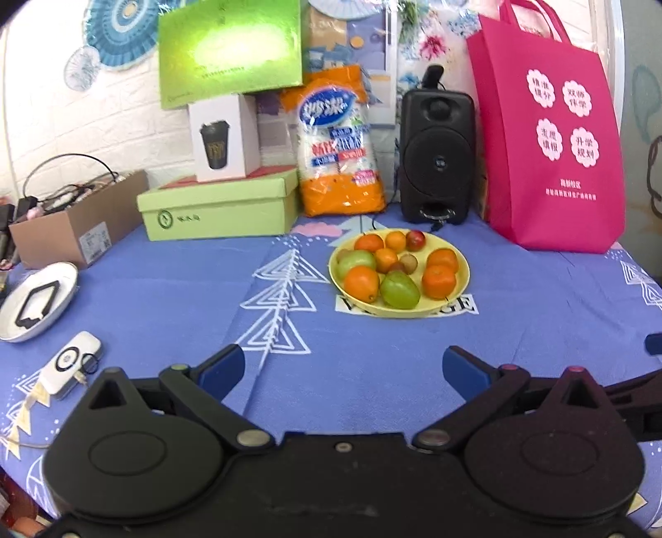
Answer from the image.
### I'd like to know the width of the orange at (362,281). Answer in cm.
4.0

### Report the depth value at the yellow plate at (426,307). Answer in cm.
34.7

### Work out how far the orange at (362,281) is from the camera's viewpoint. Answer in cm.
34.3

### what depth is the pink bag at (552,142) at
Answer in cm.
39.8

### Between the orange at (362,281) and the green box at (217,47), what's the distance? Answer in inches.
18.1

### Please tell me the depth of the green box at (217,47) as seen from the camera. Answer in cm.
39.0

